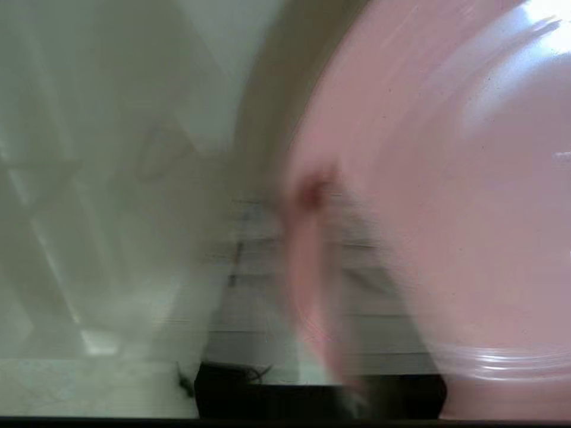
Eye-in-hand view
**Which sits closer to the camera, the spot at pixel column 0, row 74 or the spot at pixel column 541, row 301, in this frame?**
The spot at pixel column 0, row 74

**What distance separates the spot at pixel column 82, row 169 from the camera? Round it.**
13 cm

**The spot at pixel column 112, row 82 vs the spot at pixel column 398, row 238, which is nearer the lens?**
The spot at pixel column 112, row 82

